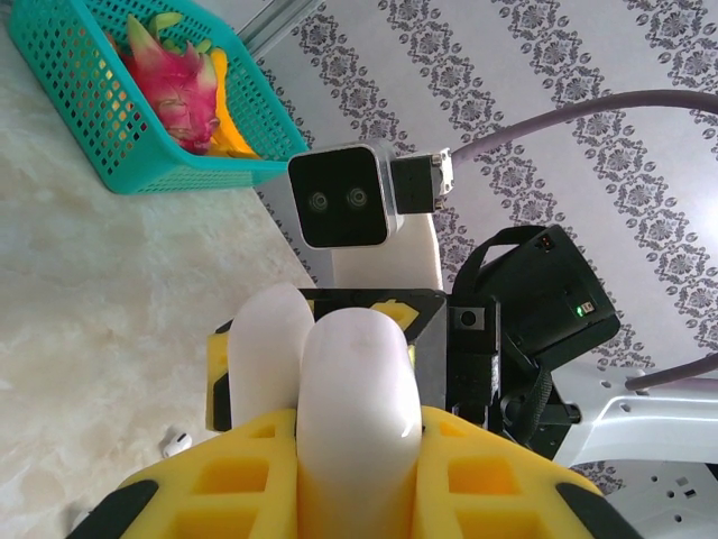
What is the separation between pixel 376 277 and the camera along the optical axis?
20.6cm

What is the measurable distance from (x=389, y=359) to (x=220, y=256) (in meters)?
0.482

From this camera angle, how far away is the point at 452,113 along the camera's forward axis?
67.7 cm

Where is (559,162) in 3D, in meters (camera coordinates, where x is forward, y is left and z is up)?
(0.649, -0.307, 0.164)

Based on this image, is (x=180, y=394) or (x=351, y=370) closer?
(x=351, y=370)

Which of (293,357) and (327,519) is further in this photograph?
(293,357)

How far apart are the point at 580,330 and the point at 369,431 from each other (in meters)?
0.216

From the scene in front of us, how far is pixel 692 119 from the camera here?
591 mm

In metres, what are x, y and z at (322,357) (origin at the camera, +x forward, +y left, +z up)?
(0.074, 0.005, -0.014)

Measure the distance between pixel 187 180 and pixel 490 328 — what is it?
0.389m

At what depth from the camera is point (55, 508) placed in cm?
25.7

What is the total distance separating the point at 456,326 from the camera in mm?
180

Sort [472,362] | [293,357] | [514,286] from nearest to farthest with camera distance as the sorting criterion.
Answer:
[293,357], [472,362], [514,286]

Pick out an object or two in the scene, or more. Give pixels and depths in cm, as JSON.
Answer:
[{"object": "charging case", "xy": [348, 382], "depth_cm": 6.8}]

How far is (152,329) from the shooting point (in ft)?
1.262

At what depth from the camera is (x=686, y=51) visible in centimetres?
57.8

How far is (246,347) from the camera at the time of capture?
0.291 ft

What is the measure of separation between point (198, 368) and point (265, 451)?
0.364 metres
